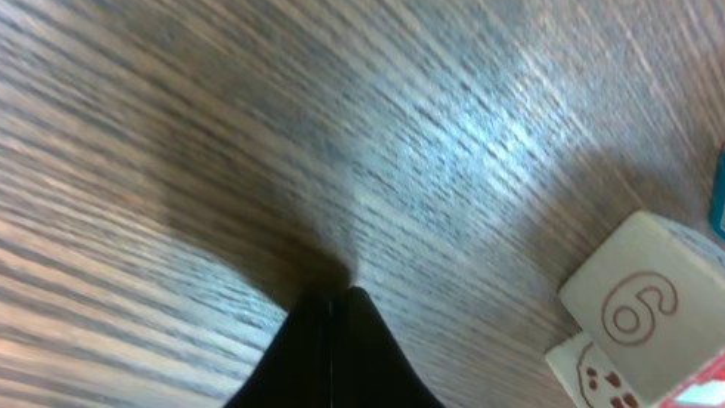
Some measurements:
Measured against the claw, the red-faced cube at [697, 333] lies right.
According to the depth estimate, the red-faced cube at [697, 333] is 92 millimetres from the camera.
